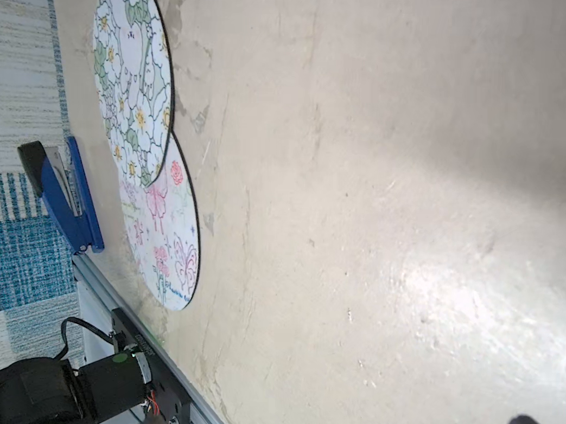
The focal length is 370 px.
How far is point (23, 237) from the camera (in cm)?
59.0
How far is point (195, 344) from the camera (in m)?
0.35
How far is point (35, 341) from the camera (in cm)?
65.1
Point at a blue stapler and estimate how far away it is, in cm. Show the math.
Location: (70, 209)
Edge pixels: (48, 150), (76, 253)
Size in the image = sqrt((76 - 48)^2 + (253 - 150)^2) = 107 px
Actual size ≈ 13.4 cm
Depth = focal length * actual size / size in the image = 370 * 13.4 / 107 = 46.3 cm
